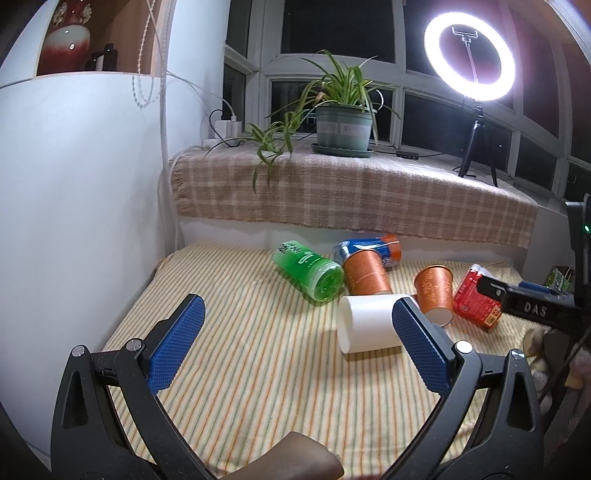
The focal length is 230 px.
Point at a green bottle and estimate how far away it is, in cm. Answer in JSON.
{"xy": [307, 270], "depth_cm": 34.1}
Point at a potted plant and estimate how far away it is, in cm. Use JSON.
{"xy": [343, 121], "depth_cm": 44.9}
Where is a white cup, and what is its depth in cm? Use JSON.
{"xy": [368, 322], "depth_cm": 23.4}
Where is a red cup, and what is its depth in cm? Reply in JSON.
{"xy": [434, 291], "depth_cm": 29.1}
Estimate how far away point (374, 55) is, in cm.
84.2
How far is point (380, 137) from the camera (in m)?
1.077
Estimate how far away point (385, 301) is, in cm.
25.5
